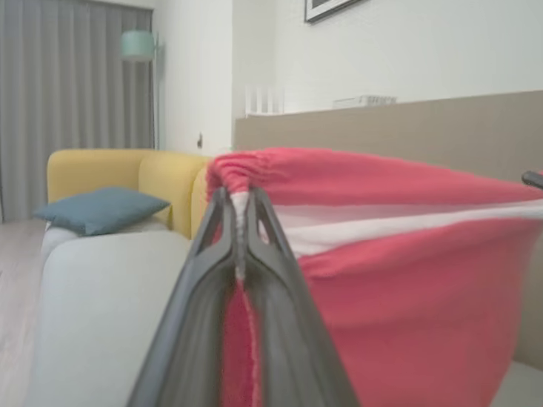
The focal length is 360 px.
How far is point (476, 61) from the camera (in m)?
1.056
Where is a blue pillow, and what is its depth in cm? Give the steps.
Location: (93, 213)
Endpoints: (51, 224), (157, 198)
Apparent size = √((157 − 51)² + (224 − 198)²) = 109 px
Actual size ≈ 50.6 cm
Depth = focal length × actual size ÷ apparent size = 360 × 50.6 ÷ 109 = 167.1 cm
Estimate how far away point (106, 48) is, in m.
3.563
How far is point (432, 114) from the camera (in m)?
0.908
